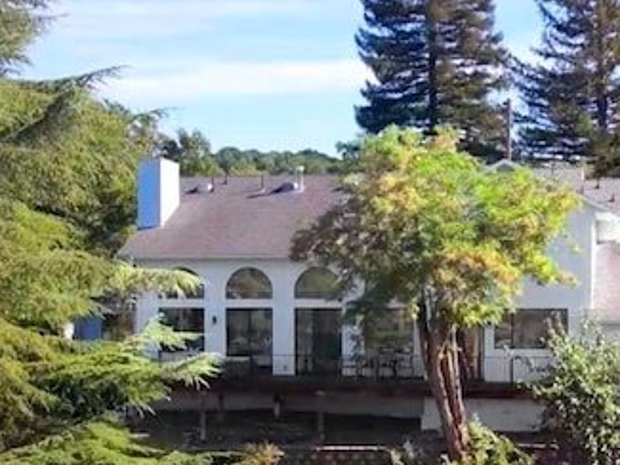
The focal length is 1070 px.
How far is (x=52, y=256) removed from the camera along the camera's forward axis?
14.9m

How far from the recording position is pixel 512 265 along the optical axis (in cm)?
1921

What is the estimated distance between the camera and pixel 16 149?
1430cm

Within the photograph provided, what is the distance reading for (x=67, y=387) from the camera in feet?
52.2

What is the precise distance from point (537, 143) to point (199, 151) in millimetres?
18463

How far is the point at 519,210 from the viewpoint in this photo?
19.3m

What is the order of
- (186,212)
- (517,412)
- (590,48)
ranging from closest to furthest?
(517,412) < (186,212) < (590,48)

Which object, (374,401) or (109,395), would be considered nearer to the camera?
(109,395)

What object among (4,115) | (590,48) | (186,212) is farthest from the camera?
(590,48)

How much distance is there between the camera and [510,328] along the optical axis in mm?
25290

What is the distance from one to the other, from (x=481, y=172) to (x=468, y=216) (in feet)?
4.26

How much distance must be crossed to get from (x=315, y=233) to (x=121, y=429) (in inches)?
226

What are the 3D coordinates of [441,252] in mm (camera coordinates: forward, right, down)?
(18476, 2281, 347)

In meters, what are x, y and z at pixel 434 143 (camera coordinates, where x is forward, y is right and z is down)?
(20.11, 2.33, -1.66)

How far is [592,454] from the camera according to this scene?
1876cm

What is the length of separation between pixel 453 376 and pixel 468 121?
100.0 feet

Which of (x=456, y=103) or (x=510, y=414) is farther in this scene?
(x=456, y=103)

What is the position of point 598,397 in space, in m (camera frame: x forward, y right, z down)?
(18.68, 5.10, 2.92)

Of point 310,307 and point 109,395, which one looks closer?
point 109,395

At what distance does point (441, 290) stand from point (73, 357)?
659cm

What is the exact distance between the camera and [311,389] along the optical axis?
25237 millimetres

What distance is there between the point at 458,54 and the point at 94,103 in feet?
122

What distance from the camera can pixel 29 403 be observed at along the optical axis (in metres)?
15.9
